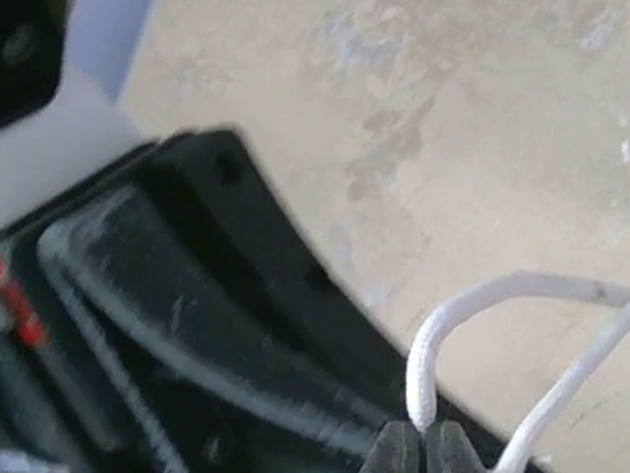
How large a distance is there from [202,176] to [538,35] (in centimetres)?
26.5

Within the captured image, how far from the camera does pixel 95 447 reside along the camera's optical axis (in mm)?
197

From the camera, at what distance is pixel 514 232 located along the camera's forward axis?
0.408 meters

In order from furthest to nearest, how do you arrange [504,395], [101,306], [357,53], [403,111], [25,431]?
[357,53] > [403,111] > [504,395] > [25,431] > [101,306]

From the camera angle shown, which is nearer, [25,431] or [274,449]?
[274,449]

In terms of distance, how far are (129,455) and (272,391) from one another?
0.041 metres

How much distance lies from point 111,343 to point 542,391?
0.812 ft

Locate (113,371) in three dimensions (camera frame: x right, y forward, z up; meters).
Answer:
(-0.042, 0.189, -0.029)

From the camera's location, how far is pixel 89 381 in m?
0.190

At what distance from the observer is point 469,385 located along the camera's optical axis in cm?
41.4

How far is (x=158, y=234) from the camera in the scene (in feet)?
0.614

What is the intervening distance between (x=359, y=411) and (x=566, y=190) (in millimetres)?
237

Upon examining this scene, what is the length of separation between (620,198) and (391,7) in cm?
18.8

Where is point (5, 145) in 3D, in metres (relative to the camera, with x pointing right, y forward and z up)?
(-0.063, 0.195, 0.018)

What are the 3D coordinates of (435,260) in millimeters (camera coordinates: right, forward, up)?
(62, 442, -13)

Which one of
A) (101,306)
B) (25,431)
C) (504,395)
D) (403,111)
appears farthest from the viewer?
(403,111)

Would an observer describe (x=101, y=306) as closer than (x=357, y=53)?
Yes

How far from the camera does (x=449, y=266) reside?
43.4cm

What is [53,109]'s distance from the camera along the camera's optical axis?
201 mm

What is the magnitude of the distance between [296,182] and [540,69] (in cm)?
17.5

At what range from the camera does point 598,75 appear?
0.386 metres

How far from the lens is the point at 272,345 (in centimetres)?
18.9
